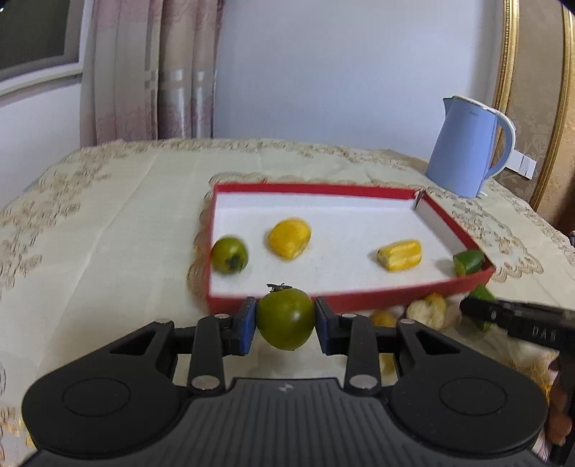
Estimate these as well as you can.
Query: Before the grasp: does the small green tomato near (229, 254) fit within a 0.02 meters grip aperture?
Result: No
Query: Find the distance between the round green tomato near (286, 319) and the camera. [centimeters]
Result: Approximately 12.9 centimeters.
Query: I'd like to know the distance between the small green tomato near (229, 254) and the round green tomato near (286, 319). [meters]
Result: It's about 0.113 meters.
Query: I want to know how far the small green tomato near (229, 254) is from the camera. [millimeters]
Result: Around 228 millimeters.
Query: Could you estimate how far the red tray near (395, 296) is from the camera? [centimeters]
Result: Its depth is about 21.7 centimeters.
